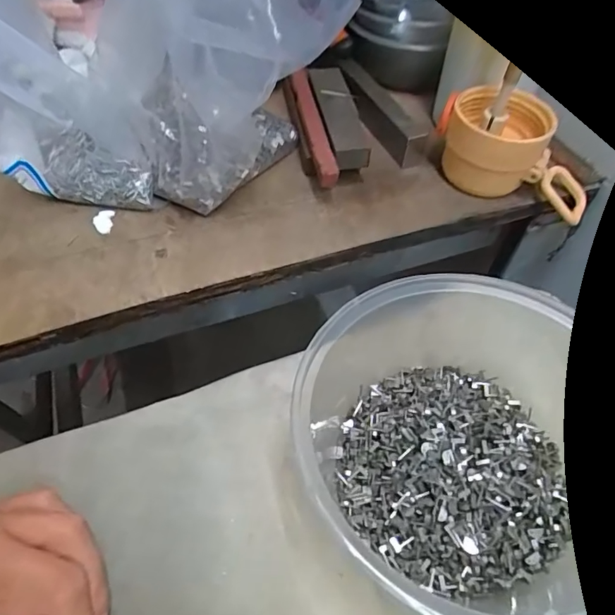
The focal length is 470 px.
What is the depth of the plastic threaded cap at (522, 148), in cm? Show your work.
Opposite edges: (444, 176), (573, 176)
Physical size ≈ 8.4 cm
Size in the image = 573 - 444 = 129 px
Depth = focal length * physical size / size in the image = 470 * 8.4 / 129 = 30.6 cm
